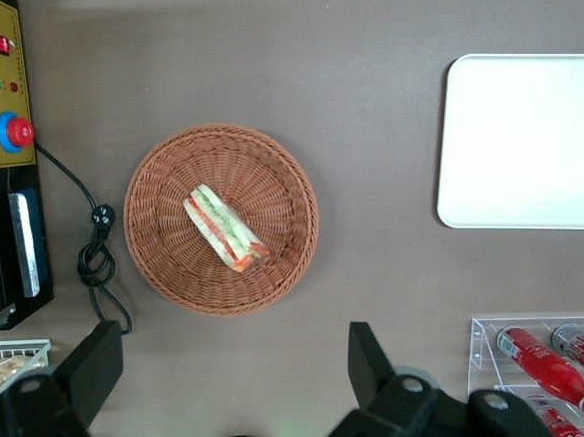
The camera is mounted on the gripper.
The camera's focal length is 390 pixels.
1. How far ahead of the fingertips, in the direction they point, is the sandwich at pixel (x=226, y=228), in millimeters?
About 373 millimeters
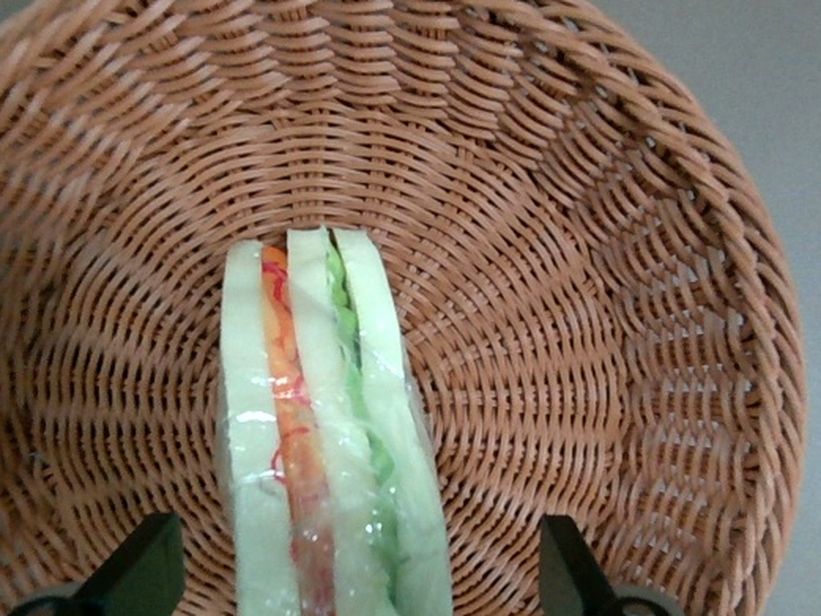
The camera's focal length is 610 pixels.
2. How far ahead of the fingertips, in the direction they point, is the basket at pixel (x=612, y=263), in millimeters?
About 63 millimeters
